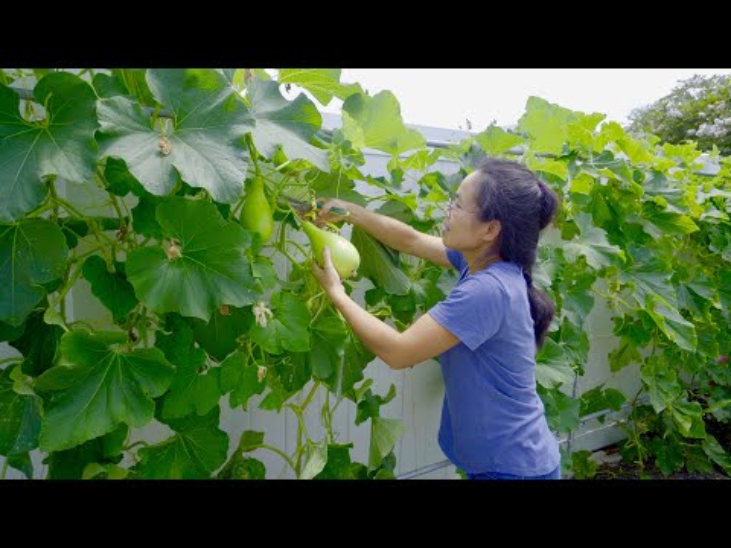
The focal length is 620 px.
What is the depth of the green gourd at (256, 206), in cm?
111.2
